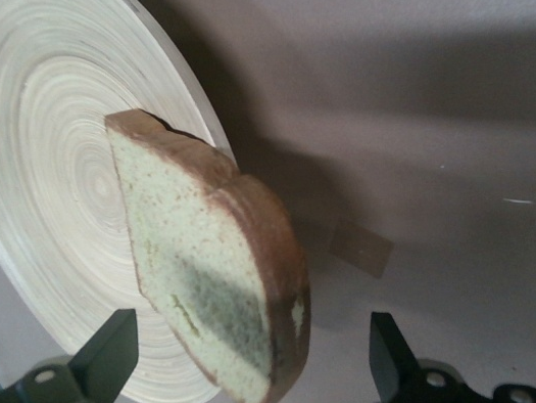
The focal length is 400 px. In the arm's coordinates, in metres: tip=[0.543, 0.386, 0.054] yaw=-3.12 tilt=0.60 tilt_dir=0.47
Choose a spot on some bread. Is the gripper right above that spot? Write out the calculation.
Bread: at (217, 255)
Going straight down, the gripper lands at: (257, 321)
Gap right in the picture ≈ -0.007 m
Gap up in the picture ≈ 0.036 m
Picture right, in the arm's axes = (cos(yaw), sin(yaw)) = (cos(-3.12), sin(-3.12)) = (-1.000, -0.022)
Picture up, in the arm's axes = (-sin(yaw), cos(yaw)) = (0.022, -1.000)
Move = gap right · picture right + gap up · picture up = -0.007 · (-1.000, -0.022) + 0.036 · (0.022, -1.000) = (0.008, -0.036) m
New position = tip + move = (0.543, 0.386) + (0.008, -0.036) = (0.551, 0.350) m
Distance to move = √(0.008² + (-0.036)²) = 0.037 m
Lined up (within 0.02 m)? 0.037 ≥ 0.02, so no
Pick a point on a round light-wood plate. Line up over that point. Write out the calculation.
Round light-wood plate: at (57, 48)
Going straight down, the gripper lands at: (257, 321)
Gap right in the picture ≈ -0.168 m
Gap up in the picture ≈ 0.103 m
Picture right, in the arm's axes = (cos(yaw), sin(yaw)) = (cos(-3.12), sin(-3.12)) = (-1.000, -0.022)
Picture up, in the arm's axes = (-sin(yaw), cos(yaw)) = (0.022, -1.000)
Move = gap right · picture right + gap up · picture up = -0.168 · (-1.000, -0.022) + 0.103 · (0.022, -1.000) = (0.170, -0.099) m
New position = tip + move = (0.543, 0.386) + (0.170, -0.099) = (0.713, 0.287) m
Distance to move = √(0.170² + (-0.099)²) = 0.197 m
Lined up already (within 0.02 m)? 0.197 ≥ 0.02, so no
